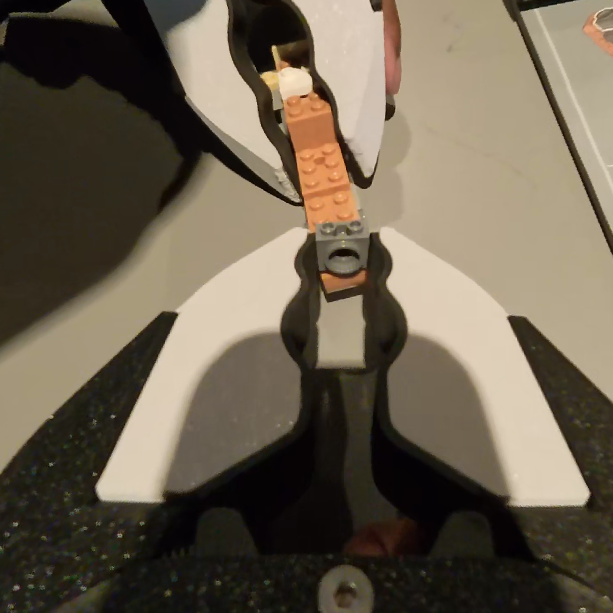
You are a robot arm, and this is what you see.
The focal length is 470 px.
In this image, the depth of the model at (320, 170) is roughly 16.1 centimeters.
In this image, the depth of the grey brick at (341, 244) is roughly 13.8 centimeters.
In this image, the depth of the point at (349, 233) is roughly 13.8 centimeters.
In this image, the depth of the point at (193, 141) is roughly 21.3 centimeters.
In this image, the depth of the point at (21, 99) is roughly 24.3 centimeters.
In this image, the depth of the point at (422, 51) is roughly 20.5 centimeters.
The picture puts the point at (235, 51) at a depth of 15.7 centimeters.
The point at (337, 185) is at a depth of 15.4 centimeters.
